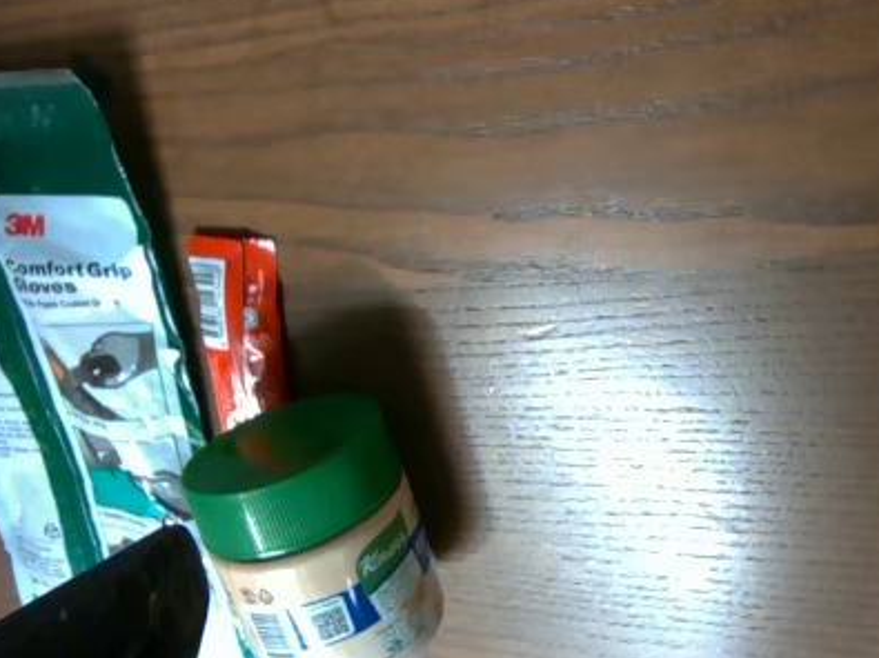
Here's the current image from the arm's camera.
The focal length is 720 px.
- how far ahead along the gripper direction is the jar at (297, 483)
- 9.9 centimetres
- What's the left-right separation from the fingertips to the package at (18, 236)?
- 19.4 centimetres to the left
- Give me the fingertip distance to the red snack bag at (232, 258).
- 19.9 centimetres
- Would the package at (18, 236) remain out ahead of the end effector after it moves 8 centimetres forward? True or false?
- true
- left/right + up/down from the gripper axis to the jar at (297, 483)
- 7.5 centimetres to the left, then 6.3 centimetres down
